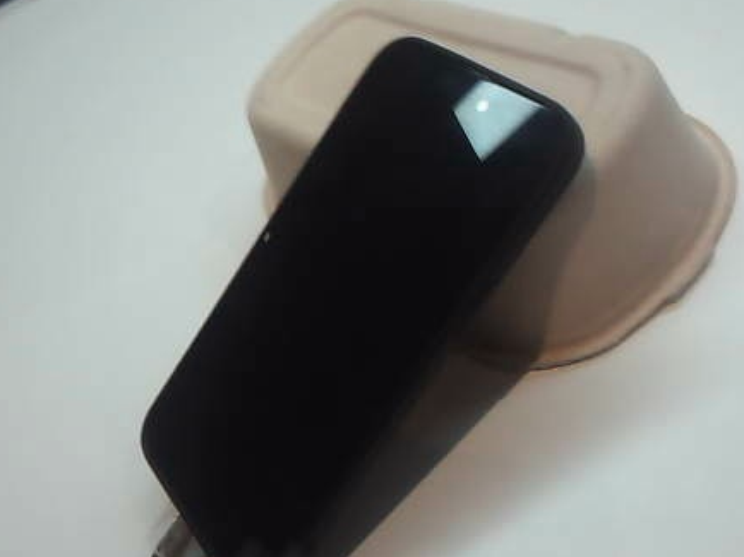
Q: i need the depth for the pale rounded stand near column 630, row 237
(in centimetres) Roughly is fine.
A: Its depth is about 23 centimetres.
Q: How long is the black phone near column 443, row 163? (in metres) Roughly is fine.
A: around 0.16 metres
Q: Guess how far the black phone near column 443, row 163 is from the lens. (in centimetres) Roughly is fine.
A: I'd estimate 22 centimetres.
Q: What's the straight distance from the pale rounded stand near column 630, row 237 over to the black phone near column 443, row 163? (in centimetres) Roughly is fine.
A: ~6 centimetres
